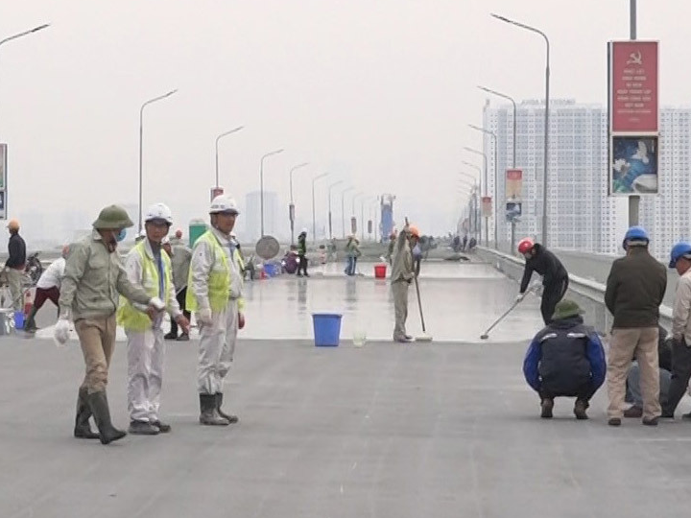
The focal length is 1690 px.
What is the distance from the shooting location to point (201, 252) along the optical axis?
1377 cm

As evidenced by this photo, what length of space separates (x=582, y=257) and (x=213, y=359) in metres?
28.2

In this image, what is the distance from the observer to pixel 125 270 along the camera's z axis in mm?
13263

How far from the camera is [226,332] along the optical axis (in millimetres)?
14032

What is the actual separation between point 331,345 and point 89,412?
36.5ft

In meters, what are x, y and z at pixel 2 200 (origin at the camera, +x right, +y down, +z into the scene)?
(-11.00, -1.89, 53.81)

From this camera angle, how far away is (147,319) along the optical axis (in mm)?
13262

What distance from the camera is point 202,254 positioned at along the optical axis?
1377 centimetres

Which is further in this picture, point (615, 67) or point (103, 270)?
point (615, 67)

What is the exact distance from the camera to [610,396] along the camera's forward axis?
563 inches

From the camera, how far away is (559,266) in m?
21.6

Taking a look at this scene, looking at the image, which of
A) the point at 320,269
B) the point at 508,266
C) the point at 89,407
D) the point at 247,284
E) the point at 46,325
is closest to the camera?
the point at 89,407

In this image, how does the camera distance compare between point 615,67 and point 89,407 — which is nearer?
point 89,407

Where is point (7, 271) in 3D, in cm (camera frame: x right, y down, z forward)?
(-636, 24, 3156)

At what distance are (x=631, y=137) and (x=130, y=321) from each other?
1387 centimetres

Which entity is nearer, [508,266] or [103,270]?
[103,270]

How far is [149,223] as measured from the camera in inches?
532

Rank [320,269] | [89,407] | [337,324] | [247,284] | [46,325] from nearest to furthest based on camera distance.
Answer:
[89,407]
[337,324]
[46,325]
[247,284]
[320,269]

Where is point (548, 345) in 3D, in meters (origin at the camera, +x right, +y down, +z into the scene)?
(1.74, 0.74, 14.53)

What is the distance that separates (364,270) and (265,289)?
2595 centimetres

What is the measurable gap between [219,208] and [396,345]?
34.0ft

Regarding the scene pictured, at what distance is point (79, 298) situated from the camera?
12.8m

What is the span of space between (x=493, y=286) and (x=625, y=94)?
1020 inches
